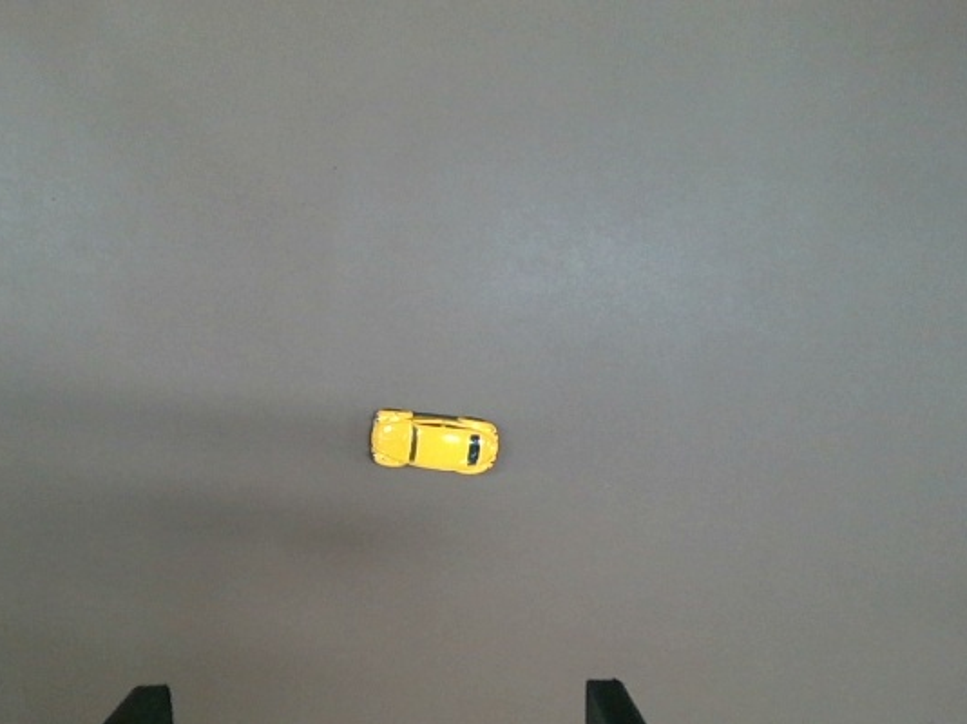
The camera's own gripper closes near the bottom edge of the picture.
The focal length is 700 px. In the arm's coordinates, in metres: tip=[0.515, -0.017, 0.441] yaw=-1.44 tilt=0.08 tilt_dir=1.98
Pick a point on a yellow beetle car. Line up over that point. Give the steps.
Yellow beetle car: at (462, 444)
Spot straight below the gripper: (446, 442)
Error right in the picture ≈ 0.013 m
Error up in the picture ≈ -0.002 m
Picture right, in the arm's axes = (cos(yaw), sin(yaw)) = (cos(-1.44), sin(-1.44)) = (0.130, -0.991)
Picture up, in the arm's axes = (-sin(yaw), cos(yaw)) = (0.991, 0.130)
Move = error right × picture right + error up × picture up = 0.013 × (0.130, -0.991) + (-0.002) × (0.991, 0.130) = (0.000, -0.013) m
Target = tip + move = (0.515, -0.017) + (0.000, -0.013) = (0.515, -0.030) m
Length of the move = √(0.000² + (-0.013)²) = 0.013 m
Lined up already (within 0.02 m)? 0.013 < 0.02, so yes
